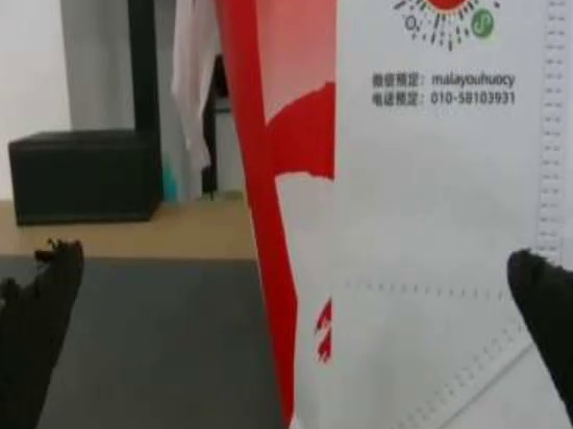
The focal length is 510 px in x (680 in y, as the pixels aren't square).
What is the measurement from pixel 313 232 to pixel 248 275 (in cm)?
32.5

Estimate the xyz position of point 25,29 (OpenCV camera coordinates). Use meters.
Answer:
(-0.440, -0.233, 0.847)

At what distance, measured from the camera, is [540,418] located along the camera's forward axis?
0.230m

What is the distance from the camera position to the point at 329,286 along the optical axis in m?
0.233

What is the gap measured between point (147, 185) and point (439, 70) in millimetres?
596

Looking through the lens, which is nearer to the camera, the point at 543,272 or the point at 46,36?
the point at 543,272

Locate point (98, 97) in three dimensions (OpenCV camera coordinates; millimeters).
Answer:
(-358, -166, 961)

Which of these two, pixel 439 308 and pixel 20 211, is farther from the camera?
pixel 20 211

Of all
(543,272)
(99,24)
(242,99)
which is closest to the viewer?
(543,272)

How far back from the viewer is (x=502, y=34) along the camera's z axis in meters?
0.214

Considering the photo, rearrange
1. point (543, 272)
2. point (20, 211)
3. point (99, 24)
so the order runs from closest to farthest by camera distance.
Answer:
point (543, 272) → point (20, 211) → point (99, 24)

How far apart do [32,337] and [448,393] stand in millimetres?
187

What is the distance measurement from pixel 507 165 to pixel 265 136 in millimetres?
109

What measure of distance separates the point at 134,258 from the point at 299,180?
409 mm

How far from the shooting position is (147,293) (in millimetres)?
510

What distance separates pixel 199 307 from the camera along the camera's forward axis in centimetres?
48.1

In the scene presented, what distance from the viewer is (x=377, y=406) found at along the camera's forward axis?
235mm

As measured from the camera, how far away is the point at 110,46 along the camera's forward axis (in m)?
1.005

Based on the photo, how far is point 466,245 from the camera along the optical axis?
0.727ft

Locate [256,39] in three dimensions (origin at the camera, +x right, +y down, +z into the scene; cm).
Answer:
(-1.5, -6.4, 25.5)

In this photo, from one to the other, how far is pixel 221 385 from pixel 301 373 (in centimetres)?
12.9

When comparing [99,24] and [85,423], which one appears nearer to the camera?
[85,423]

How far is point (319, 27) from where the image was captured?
0.745 feet
